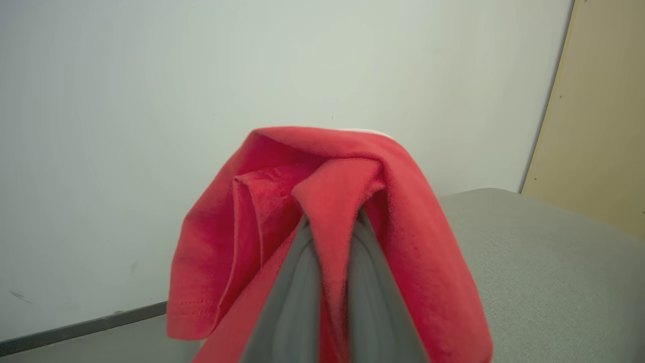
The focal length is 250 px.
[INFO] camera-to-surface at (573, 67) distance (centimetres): 90.1
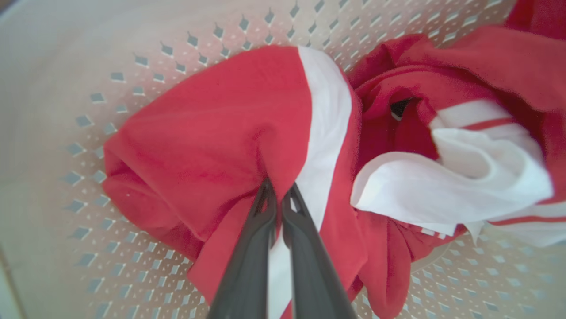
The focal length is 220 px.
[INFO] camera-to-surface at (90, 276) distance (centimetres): 9.6
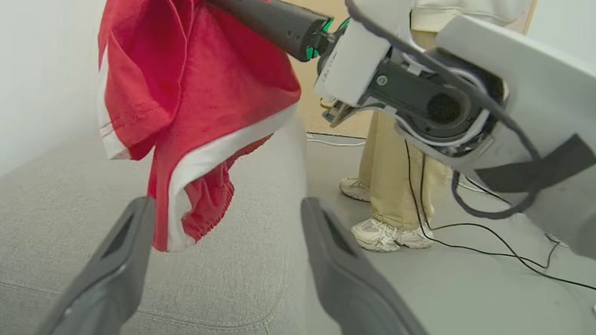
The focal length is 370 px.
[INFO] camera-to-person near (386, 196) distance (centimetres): 121.2
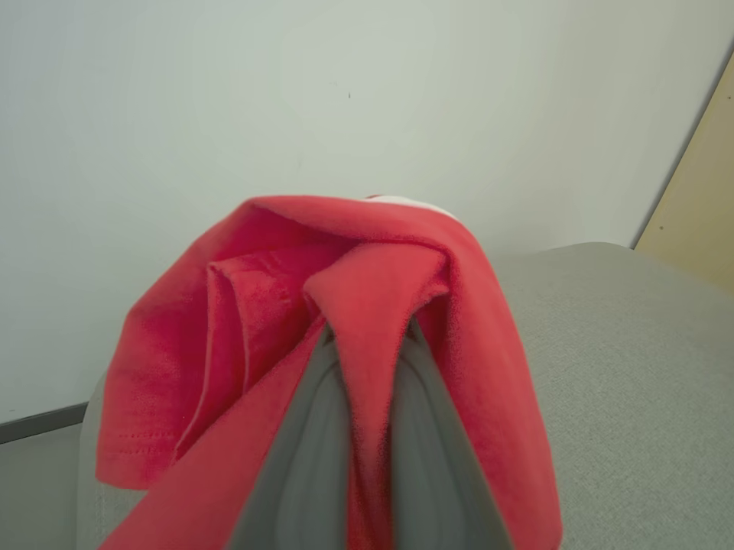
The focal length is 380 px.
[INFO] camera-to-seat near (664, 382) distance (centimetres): 40.9
